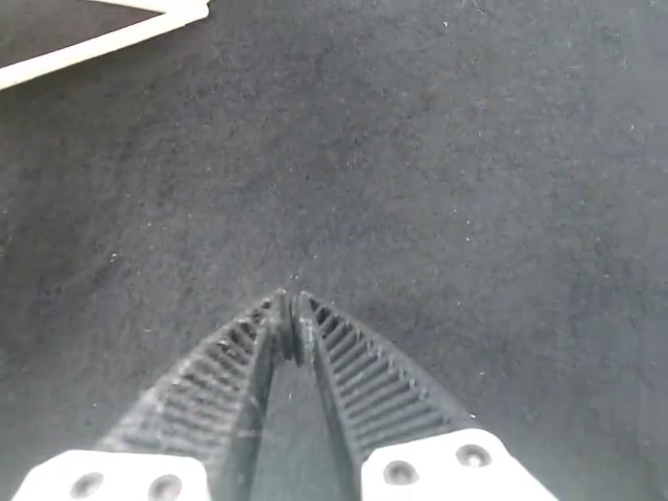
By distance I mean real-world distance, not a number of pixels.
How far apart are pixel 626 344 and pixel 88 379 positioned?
0.619ft

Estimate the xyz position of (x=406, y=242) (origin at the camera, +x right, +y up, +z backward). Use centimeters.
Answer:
(3.0, 0.0, -17.8)

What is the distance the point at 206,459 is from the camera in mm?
79

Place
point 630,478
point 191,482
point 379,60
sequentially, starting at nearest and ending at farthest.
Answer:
1. point 191,482
2. point 630,478
3. point 379,60

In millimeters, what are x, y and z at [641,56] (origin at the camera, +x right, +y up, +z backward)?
(140, 84, -212)

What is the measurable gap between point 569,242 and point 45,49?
0.218 m

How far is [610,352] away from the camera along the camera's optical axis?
0.567ft

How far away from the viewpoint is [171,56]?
0.192 meters

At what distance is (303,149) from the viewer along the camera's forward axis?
18.6 centimetres

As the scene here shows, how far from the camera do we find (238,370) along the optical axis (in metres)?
0.100

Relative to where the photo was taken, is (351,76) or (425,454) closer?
(425,454)

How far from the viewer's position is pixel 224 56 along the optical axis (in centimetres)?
19.4

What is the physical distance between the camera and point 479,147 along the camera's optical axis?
0.192 meters

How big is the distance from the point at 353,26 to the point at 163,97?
0.279ft

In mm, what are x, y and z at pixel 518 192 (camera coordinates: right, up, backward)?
(75, 20, -188)

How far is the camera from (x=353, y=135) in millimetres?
189

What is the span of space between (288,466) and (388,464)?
0.089 metres

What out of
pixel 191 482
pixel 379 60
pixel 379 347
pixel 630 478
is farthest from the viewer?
pixel 379 60

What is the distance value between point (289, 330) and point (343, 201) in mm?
66

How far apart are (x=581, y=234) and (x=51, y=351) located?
0.643 ft

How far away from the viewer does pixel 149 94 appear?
0.611 feet
